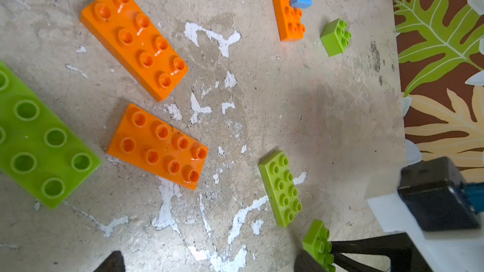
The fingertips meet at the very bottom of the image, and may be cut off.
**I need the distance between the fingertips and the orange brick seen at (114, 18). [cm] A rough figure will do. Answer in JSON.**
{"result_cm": 14}

